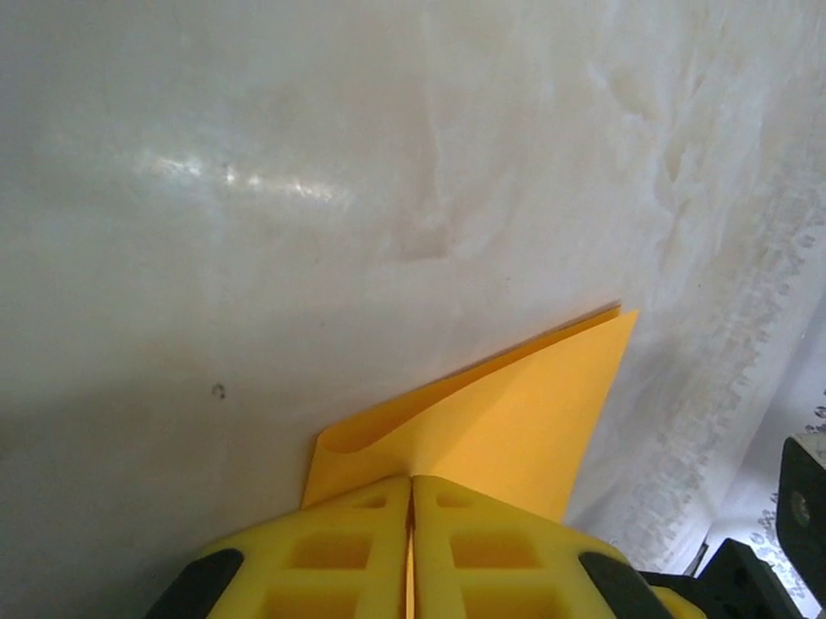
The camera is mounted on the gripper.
Input: The gripper needs to line up with the paper at pixel 503,428; what side-to-side move does that take (cm)? Number only. Use signs: + is right.
Output: +2.1
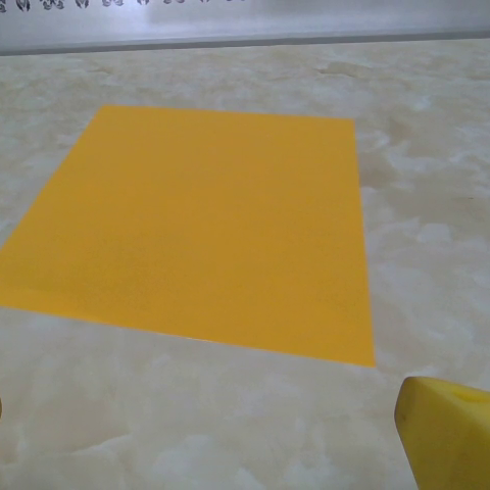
Input: The gripper needs to line up with the orange paper at pixel 207,225; what side-to-side move does that take (cm)? Number only. Positive means right.
Output: +0.6
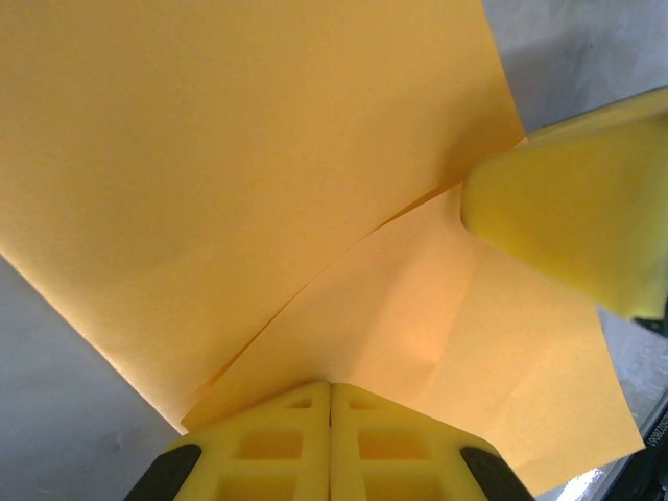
Input: The gripper needs to line up with the paper at pixel 200,151; what side-to-side move does that take (cm)? Number only. Count right as positive.
Output: -2.1
